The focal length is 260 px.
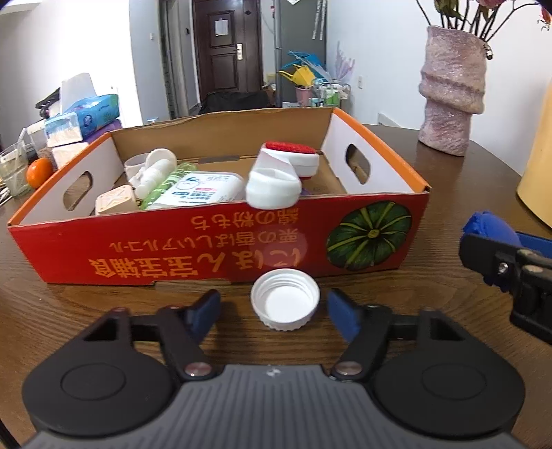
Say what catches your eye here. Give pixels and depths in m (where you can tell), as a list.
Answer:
- red cardboard box (220, 247): 0.153 m
- wipes pack (193, 190): 0.196 m
- orange (38, 173)
- white bottle cap (285, 303): 0.155 m

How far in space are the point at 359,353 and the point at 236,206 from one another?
94 mm

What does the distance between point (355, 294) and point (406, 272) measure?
5.0cm

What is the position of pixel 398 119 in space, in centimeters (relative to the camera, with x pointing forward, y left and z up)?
(107.7, -60.8, 54.6)

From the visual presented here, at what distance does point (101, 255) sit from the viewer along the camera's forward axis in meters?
0.15

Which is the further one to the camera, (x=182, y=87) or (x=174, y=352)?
(x=182, y=87)

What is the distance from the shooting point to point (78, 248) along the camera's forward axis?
0.470ft

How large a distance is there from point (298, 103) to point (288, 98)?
0.23 meters

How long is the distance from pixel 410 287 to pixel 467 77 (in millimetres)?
390

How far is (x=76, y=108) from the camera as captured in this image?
0.989ft

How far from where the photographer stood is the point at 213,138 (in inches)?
12.94

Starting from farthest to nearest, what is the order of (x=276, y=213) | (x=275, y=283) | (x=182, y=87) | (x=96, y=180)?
(x=182, y=87) → (x=96, y=180) → (x=275, y=283) → (x=276, y=213)

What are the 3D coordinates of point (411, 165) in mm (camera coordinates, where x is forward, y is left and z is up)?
(341, -206, 98)

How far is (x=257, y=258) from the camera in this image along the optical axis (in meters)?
0.16

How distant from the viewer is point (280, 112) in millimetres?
314

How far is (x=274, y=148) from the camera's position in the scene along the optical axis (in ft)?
0.72

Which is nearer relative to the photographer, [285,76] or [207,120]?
[207,120]

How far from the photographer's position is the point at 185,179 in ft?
0.70
